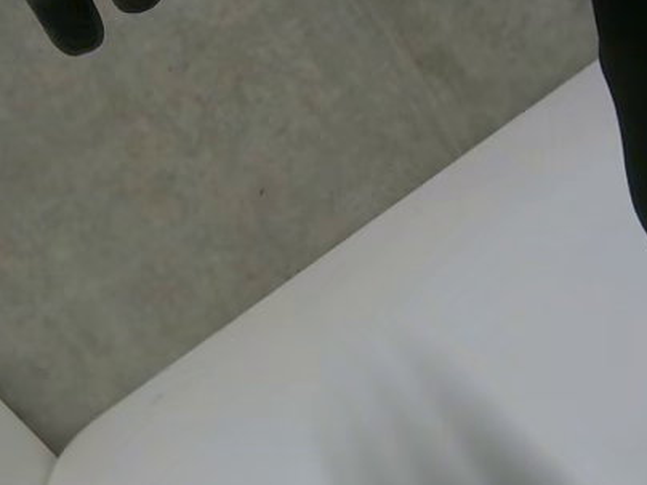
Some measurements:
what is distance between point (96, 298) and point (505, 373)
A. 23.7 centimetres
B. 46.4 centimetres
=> B. 46.4 centimetres
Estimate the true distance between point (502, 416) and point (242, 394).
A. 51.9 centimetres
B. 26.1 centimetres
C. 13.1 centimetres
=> B. 26.1 centimetres
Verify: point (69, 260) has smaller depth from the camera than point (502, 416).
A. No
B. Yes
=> A. No
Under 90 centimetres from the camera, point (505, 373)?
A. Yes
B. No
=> A. Yes
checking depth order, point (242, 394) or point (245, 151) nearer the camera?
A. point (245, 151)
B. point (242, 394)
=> B. point (242, 394)
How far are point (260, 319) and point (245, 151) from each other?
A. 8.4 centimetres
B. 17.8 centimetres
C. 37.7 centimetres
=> B. 17.8 centimetres
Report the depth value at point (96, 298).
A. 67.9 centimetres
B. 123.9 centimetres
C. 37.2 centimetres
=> A. 67.9 centimetres
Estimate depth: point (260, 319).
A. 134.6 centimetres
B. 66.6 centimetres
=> B. 66.6 centimetres
